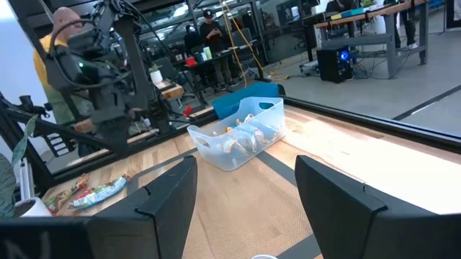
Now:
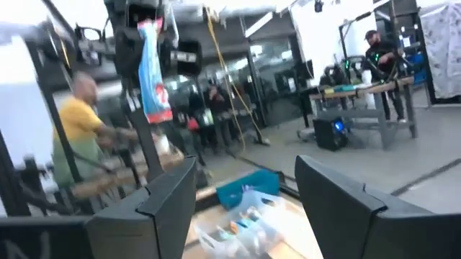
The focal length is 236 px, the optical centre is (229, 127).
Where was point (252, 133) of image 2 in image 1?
[253, 69]
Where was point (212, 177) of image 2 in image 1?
hidden
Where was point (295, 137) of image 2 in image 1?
[298, 72]
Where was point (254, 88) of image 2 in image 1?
[255, 23]
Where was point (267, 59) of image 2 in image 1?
out of view
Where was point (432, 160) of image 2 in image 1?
[439, 85]
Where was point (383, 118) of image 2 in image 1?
[392, 43]
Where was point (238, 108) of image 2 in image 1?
[238, 44]
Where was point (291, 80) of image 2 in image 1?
[294, 8]
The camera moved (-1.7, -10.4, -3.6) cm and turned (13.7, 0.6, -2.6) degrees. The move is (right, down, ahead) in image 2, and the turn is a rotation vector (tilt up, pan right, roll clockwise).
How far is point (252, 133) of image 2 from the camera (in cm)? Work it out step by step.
Same point in image 1: (253, 69)
Lens distortion: small
Corrected for the turn = (253, 69) rotated by (-13.7, -0.6, 2.6) degrees = (251, 128)
Shift in y = 128 - 133 = -5 px, too small to triangulate
Estimated depth: about 544.9 cm
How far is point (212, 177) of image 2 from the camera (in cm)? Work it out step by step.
Same point in image 1: hidden, so can't triangulate
Estimated depth: about 362.8 cm
